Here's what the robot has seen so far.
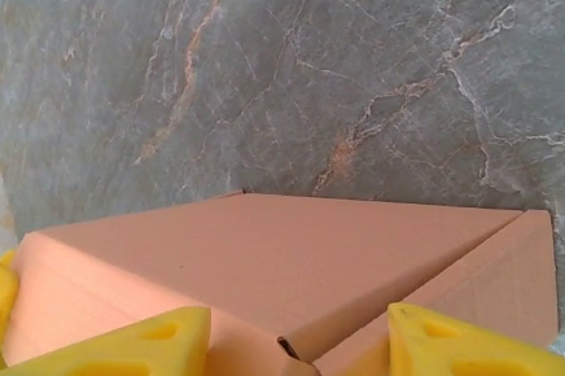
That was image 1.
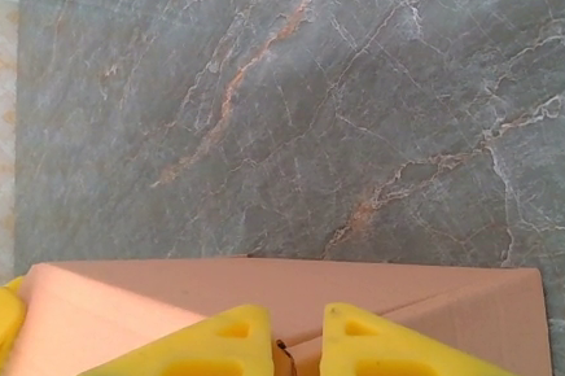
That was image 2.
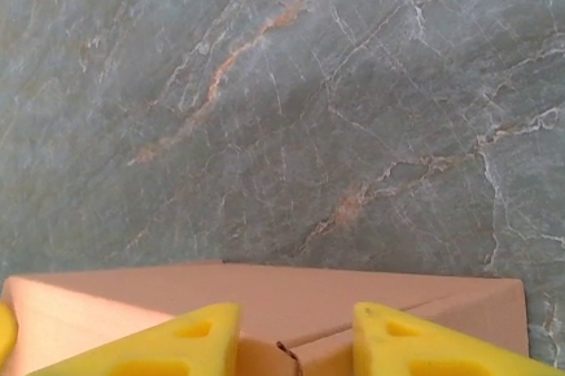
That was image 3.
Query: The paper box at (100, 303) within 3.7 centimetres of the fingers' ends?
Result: No.
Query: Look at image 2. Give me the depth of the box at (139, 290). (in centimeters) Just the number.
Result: 13.8
